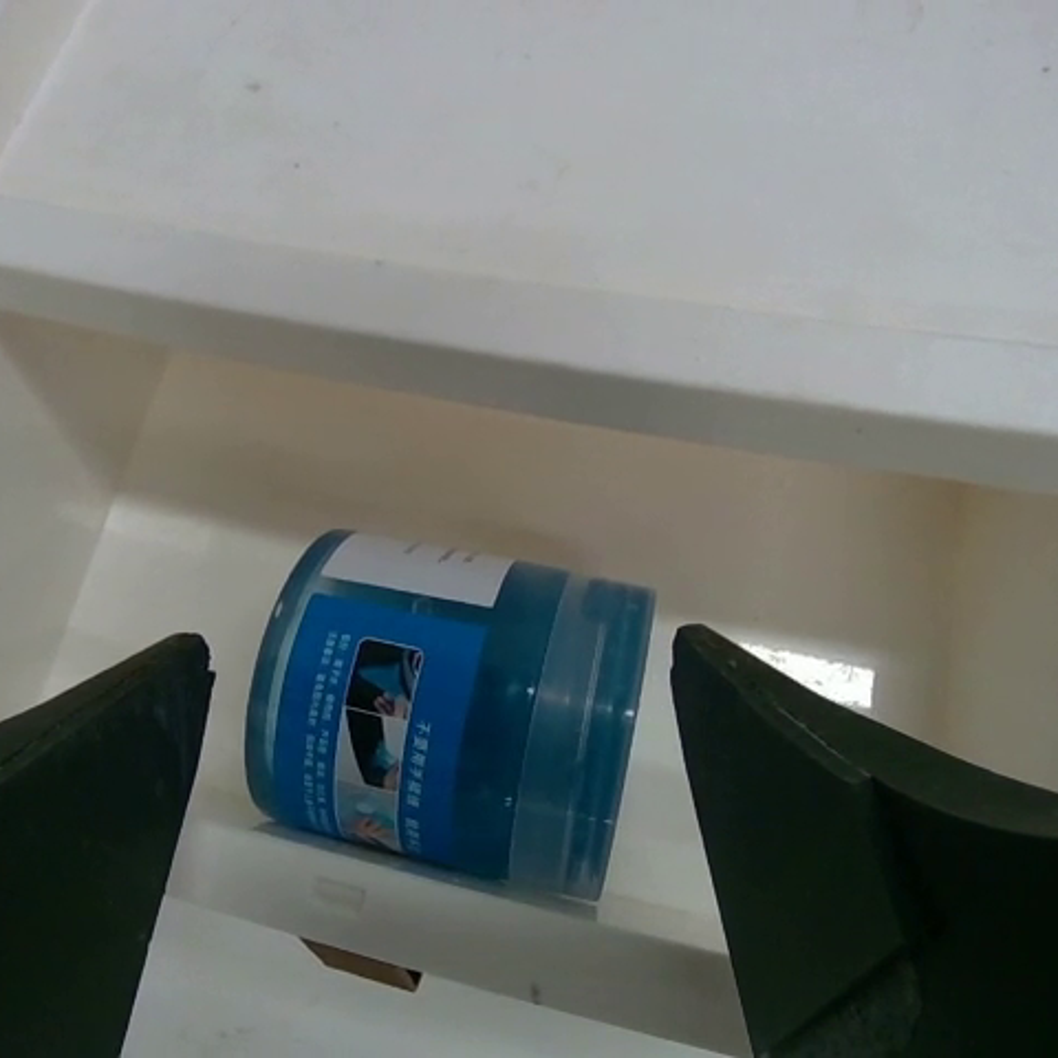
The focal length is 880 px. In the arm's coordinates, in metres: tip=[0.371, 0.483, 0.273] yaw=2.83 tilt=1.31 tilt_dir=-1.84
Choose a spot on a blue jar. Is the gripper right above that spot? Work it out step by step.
Blue jar: at (444, 695)
Spot straight below the gripper: (444, 656)
Offset right in the image ≈ 0.000 m
Offset up in the image ≈ -0.007 m
Image right, in the arm's axes = (cos(yaw), sin(yaw)) = (cos(2.83), sin(2.83)) = (-0.952, 0.307)
Image up, in the arm's axes = (-sin(yaw), cos(yaw)) = (-0.307, -0.952)
Move = offset right · image right + offset up · image up = 0.000 · (-0.952, 0.307) + (-0.007) · (-0.307, -0.952) = (0.002, 0.007) m
New position = tip + move = (0.371, 0.483) + (0.002, 0.007) = (0.373, 0.490) m
Distance to move = √(0.002² + 0.007²) = 0.007 m
Lined up (within 0.02 m)? 0.007 < 0.02, so yes
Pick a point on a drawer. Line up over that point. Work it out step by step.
Drawer: at (104, 494)
Spot straight below the gripper: (444, 656)
Offset right in the image ≈ -0.107 m
Offset up in the image ≈ 0.069 m
Image right, in the arm's axes = (cos(yaw), sin(yaw)) = (cos(2.83), sin(2.83)) = (-0.952, 0.307)
Image up, in the arm's axes = (-sin(yaw), cos(yaw)) = (-0.307, -0.952)
Move = offset right · image right + offset up · image up = -0.107 · (-0.952, 0.307) + 0.069 · (-0.307, -0.952) = (0.081, -0.099) m
New position = tip + move = (0.371, 0.483) + (0.081, -0.099) = (0.452, 0.384) m
Distance to move = √(0.081² + (-0.099)²) = 0.128 m
Lined up before moving (within 0.02 m)? 0.128 ≥ 0.02, so no
